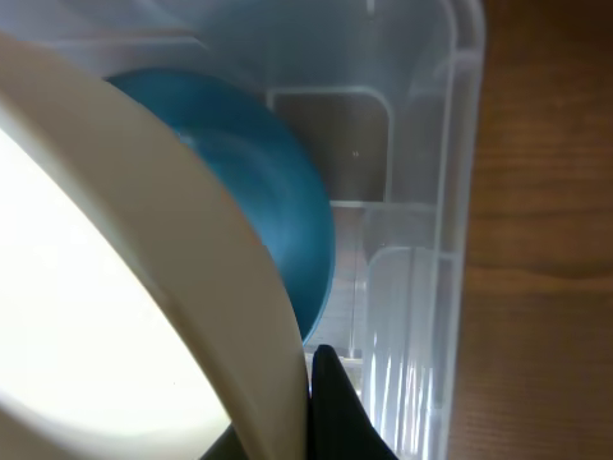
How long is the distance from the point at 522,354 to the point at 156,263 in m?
0.26

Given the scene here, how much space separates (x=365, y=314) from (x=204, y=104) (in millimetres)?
160

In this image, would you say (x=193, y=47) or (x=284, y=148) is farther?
(x=193, y=47)

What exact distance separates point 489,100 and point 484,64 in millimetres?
20

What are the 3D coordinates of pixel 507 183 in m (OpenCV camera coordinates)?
(0.118, -0.027, 0.244)

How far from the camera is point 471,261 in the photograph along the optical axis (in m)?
0.25

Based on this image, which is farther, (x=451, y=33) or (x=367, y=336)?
(x=367, y=336)

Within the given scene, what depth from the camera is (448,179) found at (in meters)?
0.25

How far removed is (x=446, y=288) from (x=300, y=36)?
7.02 inches

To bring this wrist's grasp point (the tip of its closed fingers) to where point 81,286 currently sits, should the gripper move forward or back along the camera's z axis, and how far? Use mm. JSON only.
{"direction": "forward", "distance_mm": 23}

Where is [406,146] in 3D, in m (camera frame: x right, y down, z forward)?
(0.060, -0.050, 0.250)

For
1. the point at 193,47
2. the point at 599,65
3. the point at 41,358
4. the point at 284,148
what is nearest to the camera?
the point at 41,358

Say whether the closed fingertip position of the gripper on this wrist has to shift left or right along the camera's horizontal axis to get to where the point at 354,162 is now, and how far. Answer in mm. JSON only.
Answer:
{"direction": "right", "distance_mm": 31}

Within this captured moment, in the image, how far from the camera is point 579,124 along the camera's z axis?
0.765 ft

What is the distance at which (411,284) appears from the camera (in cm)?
26.1

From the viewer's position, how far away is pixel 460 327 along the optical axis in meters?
0.26

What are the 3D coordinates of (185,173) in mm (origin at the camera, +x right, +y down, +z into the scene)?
(-22, -11, 77)

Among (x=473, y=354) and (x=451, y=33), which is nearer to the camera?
(x=451, y=33)

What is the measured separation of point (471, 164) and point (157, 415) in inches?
8.24

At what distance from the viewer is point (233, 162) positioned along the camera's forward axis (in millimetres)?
210

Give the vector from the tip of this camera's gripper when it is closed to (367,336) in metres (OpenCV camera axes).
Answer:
(0.041, 0.035, 0.176)

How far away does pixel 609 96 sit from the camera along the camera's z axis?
229mm

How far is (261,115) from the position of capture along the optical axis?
0.20m

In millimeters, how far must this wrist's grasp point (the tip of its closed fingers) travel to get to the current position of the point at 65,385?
86

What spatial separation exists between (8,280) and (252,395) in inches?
3.93

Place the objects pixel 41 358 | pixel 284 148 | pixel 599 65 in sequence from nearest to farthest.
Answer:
1. pixel 41 358
2. pixel 284 148
3. pixel 599 65

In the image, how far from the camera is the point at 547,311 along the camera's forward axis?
25.0cm
